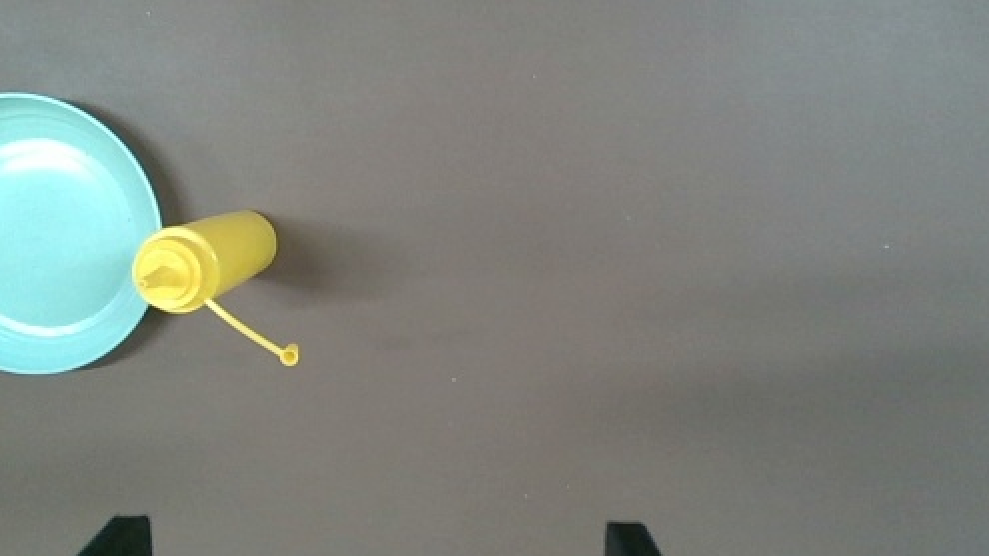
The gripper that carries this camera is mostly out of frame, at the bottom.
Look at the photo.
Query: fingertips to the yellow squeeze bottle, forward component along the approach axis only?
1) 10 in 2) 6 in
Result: 1
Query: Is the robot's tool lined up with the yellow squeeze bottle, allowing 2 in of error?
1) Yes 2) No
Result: 2
